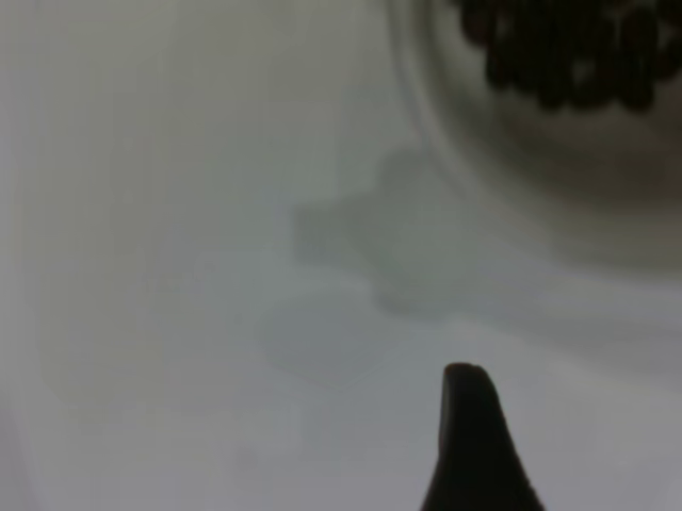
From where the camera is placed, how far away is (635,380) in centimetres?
19.4

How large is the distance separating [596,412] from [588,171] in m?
0.078

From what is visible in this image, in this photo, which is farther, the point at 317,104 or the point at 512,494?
the point at 317,104

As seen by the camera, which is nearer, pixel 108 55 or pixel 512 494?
pixel 512 494

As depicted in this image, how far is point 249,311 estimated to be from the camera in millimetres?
205

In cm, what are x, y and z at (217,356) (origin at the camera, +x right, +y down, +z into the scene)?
(-4.3, 3.1, 21.5)

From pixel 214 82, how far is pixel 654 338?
141 mm

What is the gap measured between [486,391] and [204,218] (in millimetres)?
109

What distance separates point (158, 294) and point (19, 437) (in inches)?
3.71

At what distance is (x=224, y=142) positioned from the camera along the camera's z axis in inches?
7.09

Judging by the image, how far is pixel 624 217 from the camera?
0.170 metres

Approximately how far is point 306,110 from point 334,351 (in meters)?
0.078

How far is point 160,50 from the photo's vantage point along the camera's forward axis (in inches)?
6.77

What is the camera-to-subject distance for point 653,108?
6.16 inches

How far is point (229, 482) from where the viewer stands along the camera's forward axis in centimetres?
24.1

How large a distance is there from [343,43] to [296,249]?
0.060 metres

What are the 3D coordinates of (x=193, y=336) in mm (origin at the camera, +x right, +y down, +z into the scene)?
(-50, 24, 213)

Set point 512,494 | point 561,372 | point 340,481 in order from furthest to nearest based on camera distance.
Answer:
1. point 340,481
2. point 561,372
3. point 512,494

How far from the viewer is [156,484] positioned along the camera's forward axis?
24.8cm

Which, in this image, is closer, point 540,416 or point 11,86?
point 11,86

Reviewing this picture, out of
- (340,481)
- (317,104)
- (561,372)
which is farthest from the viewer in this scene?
(340,481)

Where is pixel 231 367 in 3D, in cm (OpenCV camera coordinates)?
(-3.9, 3.5, 21.6)

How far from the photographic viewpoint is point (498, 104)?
163 mm
